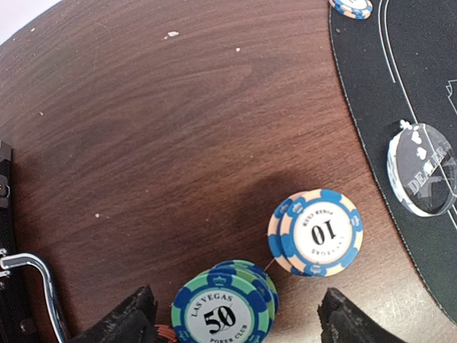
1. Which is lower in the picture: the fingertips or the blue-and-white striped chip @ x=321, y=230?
The fingertips are lower in the picture.
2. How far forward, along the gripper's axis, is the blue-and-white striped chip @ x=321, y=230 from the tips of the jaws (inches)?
The blue-and-white striped chip @ x=321, y=230 is 0.8 in ahead.
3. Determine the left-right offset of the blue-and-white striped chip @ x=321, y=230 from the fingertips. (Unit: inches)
1.5 in right, more or less.
